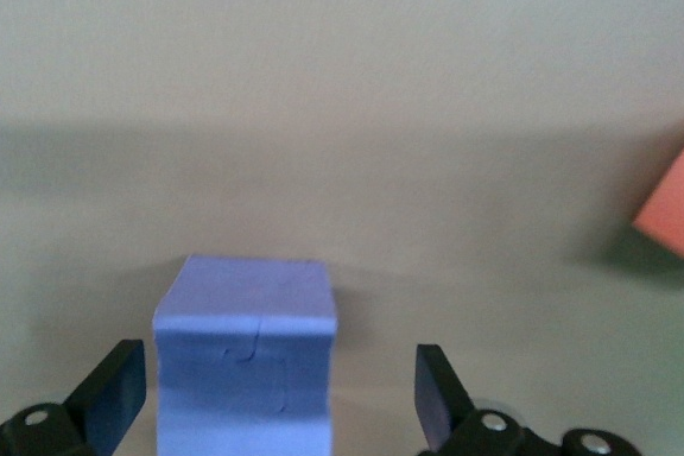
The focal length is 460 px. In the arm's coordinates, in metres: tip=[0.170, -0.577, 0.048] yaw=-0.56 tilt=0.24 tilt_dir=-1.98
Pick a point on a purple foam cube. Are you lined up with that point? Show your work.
Purple foam cube: at (245, 378)
Spot straight below the gripper: (281, 366)
Error right in the picture ≈ -0.012 m
Error up in the picture ≈ 0.001 m
Picture right, in the arm's axes = (cos(yaw), sin(yaw)) = (cos(-0.56), sin(-0.56)) = (0.847, -0.531)
Picture up, in the arm's axes = (-sin(yaw), cos(yaw)) = (0.531, 0.847)
Move = error right · picture right + error up · picture up = -0.012 · (0.847, -0.531) + 0.001 · (0.531, 0.847) = (-0.010, 0.007) m
Target = tip + move = (0.170, -0.577) + (-0.010, 0.007) = (0.160, -0.570) m
Distance to move = √((-0.010)² + 0.007²) = 0.012 m
Lined up (within 0.02 m)? 0.012 < 0.02, so yes
